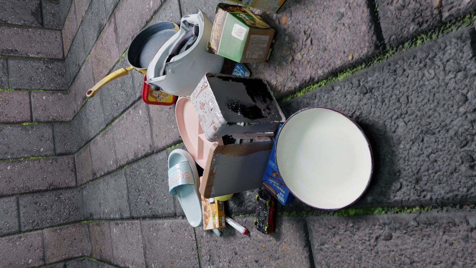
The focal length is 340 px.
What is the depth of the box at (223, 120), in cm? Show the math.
Opposite edges: (235, 76), (235, 193)
Real span: about 25.5 cm
Span in pixels = 193 - 76 = 117 px
Depth = focal length * real span / span in pixels = 340 * 25.5 / 117 = 74.1 cm
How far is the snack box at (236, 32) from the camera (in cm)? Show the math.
Opposite edges: (212, 27), (274, 42)
Real span: about 14.4 cm
Span in pixels = sqrt((274 - 212)^2 + (42 - 27)^2) = 64 px
Depth = focal length * real span / span in pixels = 340 * 14.4 / 64 = 76.5 cm
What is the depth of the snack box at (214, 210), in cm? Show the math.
Opposite edges: (212, 197), (214, 228)
Real span: about 8.9 cm
Span in pixels = sqrt((214 - 212)^2 + (228 - 197)^2) = 31 px
Depth = focal length * real span / span in pixels = 340 * 8.9 / 31 = 97.6 cm
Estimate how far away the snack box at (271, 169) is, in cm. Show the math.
Opposite edges: (279, 125), (291, 202)
Real span: about 16.9 cm
Span in pixels = sqrt((291 - 279)^2 + (202 - 125)^2) = 78 px
Depth = focal length * real span / span in pixels = 340 * 16.9 / 78 = 73.7 cm
